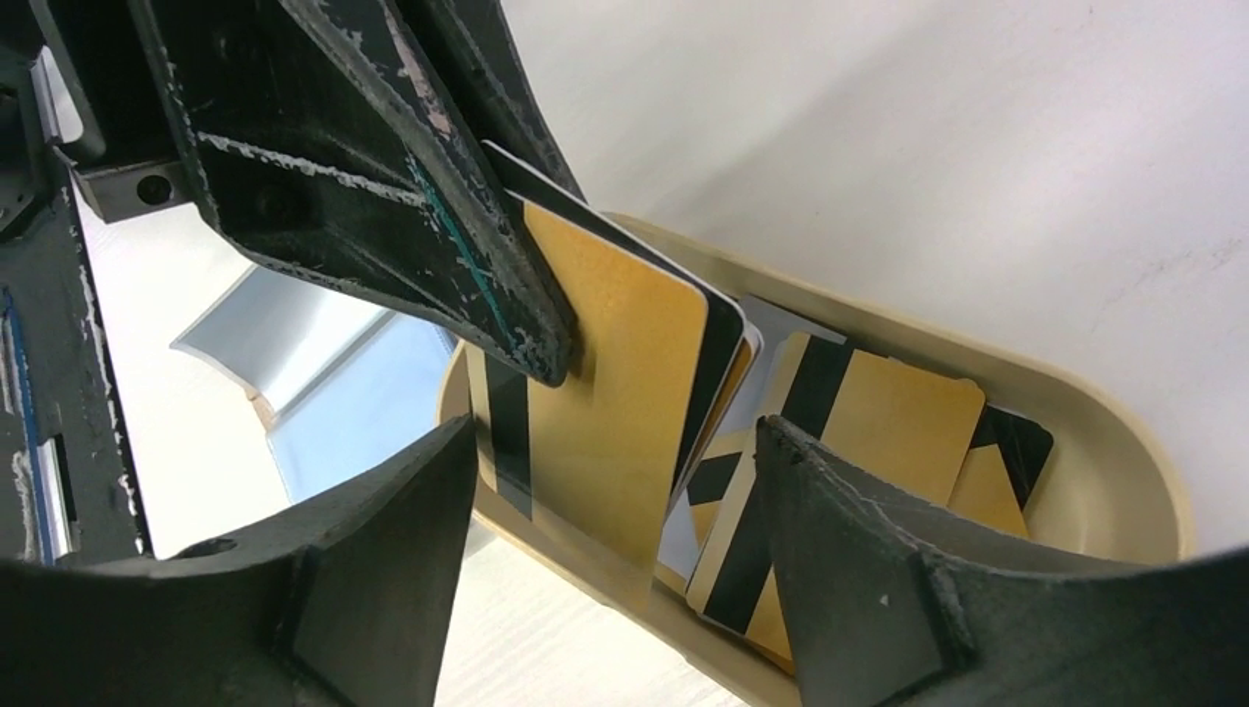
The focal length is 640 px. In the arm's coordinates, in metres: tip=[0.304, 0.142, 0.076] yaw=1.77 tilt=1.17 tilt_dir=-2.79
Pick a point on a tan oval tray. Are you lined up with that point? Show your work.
Tan oval tray: pixel (1108, 508)
Where the gripper would land if lowered straight down: (614, 427)
Gap right in the picture ≈ 0.110 m
Gap up in the picture ≈ -0.019 m
Picture right, in the arm's axes = (cos(yaw), sin(yaw)) = (cos(1.77), sin(1.77)) = (-0.198, 0.980)
Picture up, in the arm's axes = (-sin(yaw), cos(yaw)) = (-0.980, -0.198)
Move = gap right × picture right + gap up × picture up = 0.110 × (-0.198, 0.980) + (-0.019) × (-0.980, -0.198) = (-0.003, 0.112) m
Target = tip + move = (0.304, 0.142) + (-0.003, 0.112) = (0.301, 0.254) m
Length of the move = √((-0.003)² + 0.112²) = 0.112 m
Lined up (within 0.02 m)? 0.112 ≥ 0.02, so no
